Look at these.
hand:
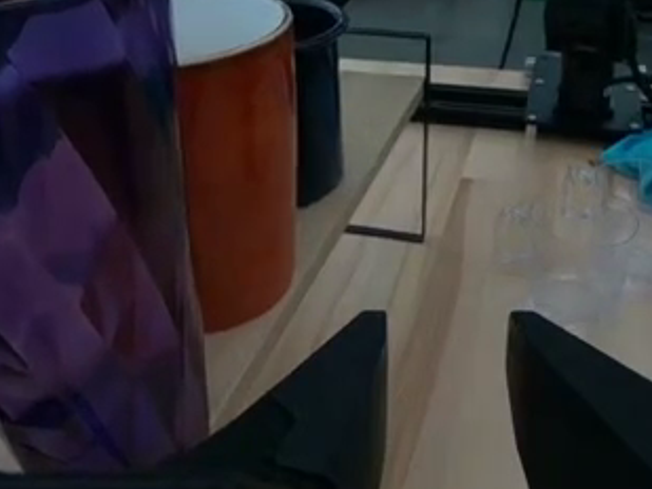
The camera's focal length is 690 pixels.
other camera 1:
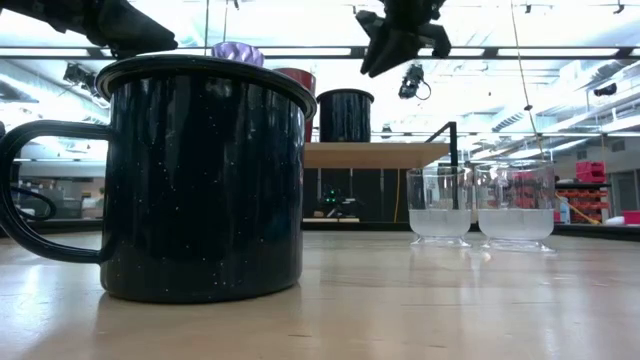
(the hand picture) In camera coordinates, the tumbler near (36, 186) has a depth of one hundred sixty-five millimetres.
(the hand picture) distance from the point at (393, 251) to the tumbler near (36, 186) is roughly four hundred forty-nine millimetres
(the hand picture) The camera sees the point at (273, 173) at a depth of two hundred seventy-five millimetres.
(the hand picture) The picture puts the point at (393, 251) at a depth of five hundred ninety-five millimetres.
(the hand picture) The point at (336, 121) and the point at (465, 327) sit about two hundred twenty-two millimetres from each other.
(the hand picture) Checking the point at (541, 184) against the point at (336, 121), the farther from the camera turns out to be the point at (541, 184).
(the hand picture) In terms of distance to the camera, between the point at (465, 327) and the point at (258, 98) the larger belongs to the point at (465, 327).
